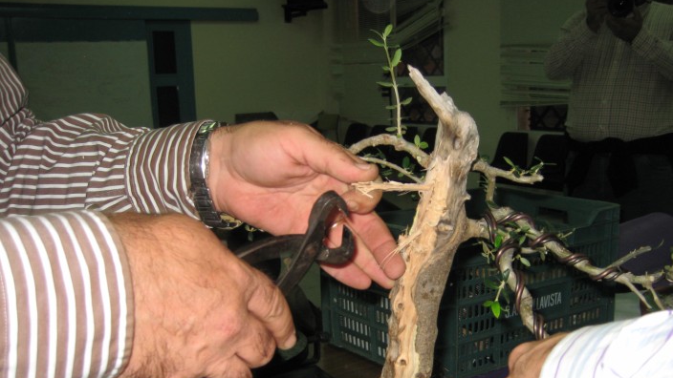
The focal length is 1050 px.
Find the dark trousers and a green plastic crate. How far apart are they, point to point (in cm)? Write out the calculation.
Dark trousers: pixel (627, 174), depth ≈ 303.9 cm
Green plastic crate: pixel (470, 290), depth ≈ 195.6 cm
Difference in the image plane ≈ 63.2 cm
Depth difference = 303.9 - 195.6 = 108.3 cm
Distance = sqrt(difference in the image plane^2 + depth difference^2) = sqrt(63.2^2 + 108.3^2) = 125.4 cm
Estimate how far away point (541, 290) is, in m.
1.989
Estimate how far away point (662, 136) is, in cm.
308.1
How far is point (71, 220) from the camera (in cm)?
117.2
